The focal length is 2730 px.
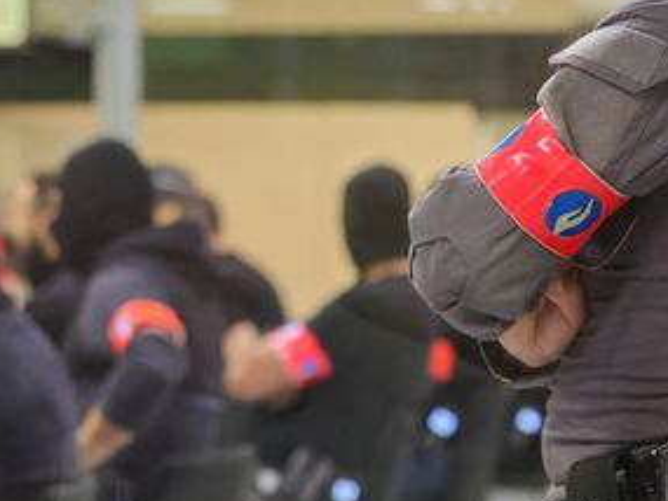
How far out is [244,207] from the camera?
29.0 feet

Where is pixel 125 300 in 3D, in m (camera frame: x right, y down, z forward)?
(-0.44, 0.11, 5.78)

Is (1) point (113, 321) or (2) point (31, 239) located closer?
(1) point (113, 321)

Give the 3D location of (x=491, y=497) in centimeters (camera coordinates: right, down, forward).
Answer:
(48, 76, 848)

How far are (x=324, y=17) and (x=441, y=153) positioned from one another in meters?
0.65

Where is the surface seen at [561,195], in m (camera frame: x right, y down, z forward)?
(0.19, -0.05, 2.30)

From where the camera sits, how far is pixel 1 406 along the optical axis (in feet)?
15.4

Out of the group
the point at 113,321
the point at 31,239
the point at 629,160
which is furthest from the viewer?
the point at 31,239

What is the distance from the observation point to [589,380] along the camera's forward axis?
2429mm

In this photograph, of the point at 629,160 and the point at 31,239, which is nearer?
the point at 629,160

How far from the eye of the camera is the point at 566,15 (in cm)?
731

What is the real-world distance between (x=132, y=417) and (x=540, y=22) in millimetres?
2509

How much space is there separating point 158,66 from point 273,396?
265 cm

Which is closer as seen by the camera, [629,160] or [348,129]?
[629,160]

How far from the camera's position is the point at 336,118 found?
8.62m

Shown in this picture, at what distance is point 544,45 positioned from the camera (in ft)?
21.0

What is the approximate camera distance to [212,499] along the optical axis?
5.18 metres

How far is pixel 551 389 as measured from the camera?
2526 mm

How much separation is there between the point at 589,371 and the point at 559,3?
205 inches

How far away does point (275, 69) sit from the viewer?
875 centimetres

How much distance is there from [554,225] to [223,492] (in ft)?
9.72

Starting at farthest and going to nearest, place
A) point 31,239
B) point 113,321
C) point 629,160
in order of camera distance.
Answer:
1. point 31,239
2. point 113,321
3. point 629,160

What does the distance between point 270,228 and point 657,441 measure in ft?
21.1
